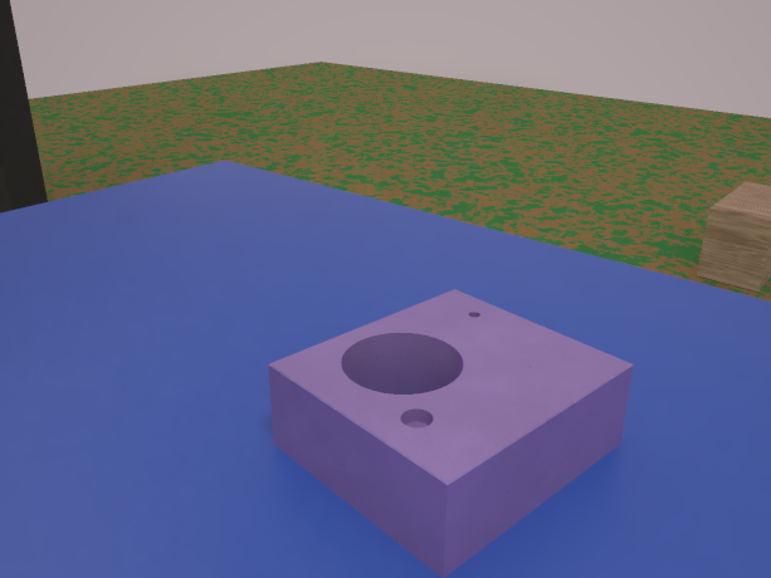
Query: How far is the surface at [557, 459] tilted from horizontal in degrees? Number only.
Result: 90
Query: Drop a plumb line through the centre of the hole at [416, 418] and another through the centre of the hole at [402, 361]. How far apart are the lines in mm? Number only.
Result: 37
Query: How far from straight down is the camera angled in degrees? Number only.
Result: 66
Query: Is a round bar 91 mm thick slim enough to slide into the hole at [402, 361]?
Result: No
